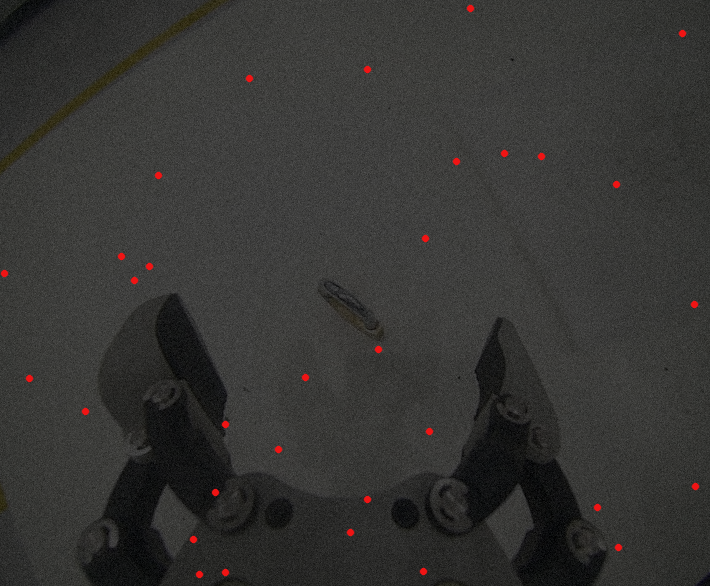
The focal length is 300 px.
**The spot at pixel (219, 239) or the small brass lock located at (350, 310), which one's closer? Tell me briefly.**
The small brass lock located at (350, 310).

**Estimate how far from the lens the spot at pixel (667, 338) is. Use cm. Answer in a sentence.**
The camera is 18.2 cm from the spot at pixel (667, 338).

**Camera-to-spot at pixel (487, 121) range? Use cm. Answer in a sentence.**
I'd say 23.4 cm.

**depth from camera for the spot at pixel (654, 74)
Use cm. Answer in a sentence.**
That's 22.6 cm.

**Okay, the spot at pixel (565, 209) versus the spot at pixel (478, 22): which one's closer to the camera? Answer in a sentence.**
Pretty sure it's the spot at pixel (565, 209).

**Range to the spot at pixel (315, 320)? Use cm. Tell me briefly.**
Roughly 21.4 cm from the viewpoint.

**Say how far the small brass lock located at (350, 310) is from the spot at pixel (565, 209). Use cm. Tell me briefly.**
Roughly 16.7 cm in a straight line.

